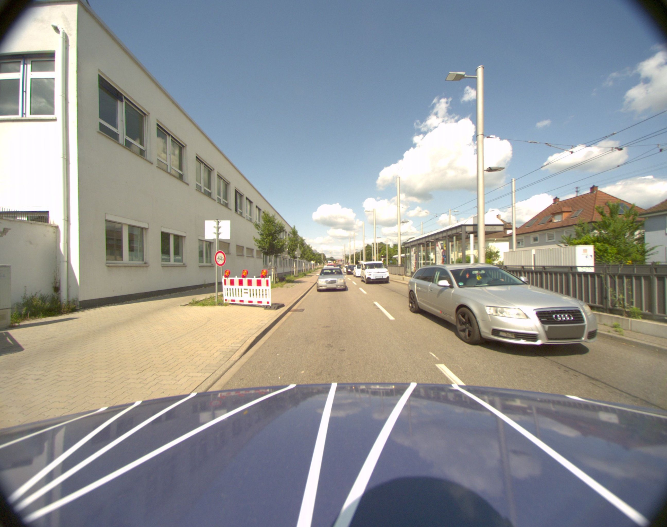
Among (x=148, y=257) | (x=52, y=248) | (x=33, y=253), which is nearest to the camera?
(x=33, y=253)

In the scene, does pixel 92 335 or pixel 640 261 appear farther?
pixel 640 261

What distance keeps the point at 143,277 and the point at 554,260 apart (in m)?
14.4

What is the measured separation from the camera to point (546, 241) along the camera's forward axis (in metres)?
34.5

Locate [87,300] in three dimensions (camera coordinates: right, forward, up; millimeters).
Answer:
(-8191, 7753, -1143)

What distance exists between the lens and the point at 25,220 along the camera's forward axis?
23.0 ft

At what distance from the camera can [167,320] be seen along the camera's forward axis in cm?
677

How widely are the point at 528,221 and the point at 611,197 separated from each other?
968 cm

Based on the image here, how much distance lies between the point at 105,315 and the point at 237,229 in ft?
46.5

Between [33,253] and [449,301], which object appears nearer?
[449,301]

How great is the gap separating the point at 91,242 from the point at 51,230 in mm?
902

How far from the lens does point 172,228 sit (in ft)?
39.3

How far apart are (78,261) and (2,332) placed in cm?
291

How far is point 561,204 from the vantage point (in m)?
36.3

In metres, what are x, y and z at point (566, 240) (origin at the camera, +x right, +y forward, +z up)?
(26.33, 26.61, 2.93)

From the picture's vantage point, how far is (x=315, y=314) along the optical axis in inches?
322

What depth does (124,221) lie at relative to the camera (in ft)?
30.1

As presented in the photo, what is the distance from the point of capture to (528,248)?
123 feet

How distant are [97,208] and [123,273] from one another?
8.29ft

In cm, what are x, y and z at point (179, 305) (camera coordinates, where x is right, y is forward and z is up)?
(-618, 934, -155)

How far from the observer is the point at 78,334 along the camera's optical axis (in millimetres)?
5358

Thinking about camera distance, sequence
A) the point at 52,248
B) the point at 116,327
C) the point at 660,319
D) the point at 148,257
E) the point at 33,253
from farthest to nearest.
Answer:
1. the point at 148,257
2. the point at 52,248
3. the point at 33,253
4. the point at 116,327
5. the point at 660,319
